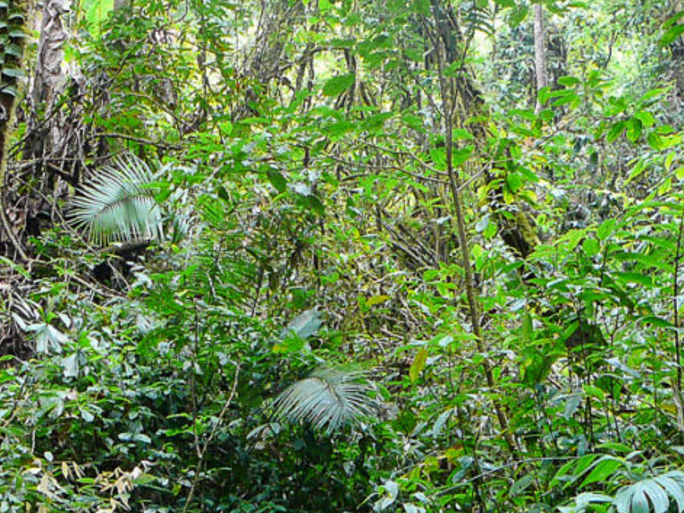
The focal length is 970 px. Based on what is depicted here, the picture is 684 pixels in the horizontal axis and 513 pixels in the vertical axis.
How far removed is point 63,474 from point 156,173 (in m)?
2.68

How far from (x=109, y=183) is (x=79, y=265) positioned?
1018 mm

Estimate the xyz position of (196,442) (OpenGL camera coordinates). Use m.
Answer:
(-0.95, -1.22, -6.24)

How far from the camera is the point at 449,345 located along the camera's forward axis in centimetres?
469

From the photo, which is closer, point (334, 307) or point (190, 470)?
point (190, 470)

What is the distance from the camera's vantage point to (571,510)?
296cm

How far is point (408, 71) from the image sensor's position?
548cm

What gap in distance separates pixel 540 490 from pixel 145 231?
3.97 metres

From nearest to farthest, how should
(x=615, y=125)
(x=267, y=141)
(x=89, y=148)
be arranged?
(x=615, y=125), (x=267, y=141), (x=89, y=148)

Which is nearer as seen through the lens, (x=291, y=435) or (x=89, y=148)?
(x=291, y=435)

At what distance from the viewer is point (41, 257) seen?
8.33 metres

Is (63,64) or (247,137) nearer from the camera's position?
(247,137)

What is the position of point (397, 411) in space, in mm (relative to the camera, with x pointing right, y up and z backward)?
(372, -1074, -6741)

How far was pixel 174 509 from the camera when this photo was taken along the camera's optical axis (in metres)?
6.09

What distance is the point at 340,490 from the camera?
6.46 m

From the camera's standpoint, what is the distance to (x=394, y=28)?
5.31m

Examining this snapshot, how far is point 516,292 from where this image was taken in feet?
15.0

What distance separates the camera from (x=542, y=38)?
15.1 metres

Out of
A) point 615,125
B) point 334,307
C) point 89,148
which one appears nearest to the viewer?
point 615,125

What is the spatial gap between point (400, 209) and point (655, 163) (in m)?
3.42

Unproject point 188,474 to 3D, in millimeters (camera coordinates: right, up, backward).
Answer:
(-1004, -1426, -6200)

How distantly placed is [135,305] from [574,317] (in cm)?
339

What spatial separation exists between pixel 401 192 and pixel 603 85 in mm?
1848
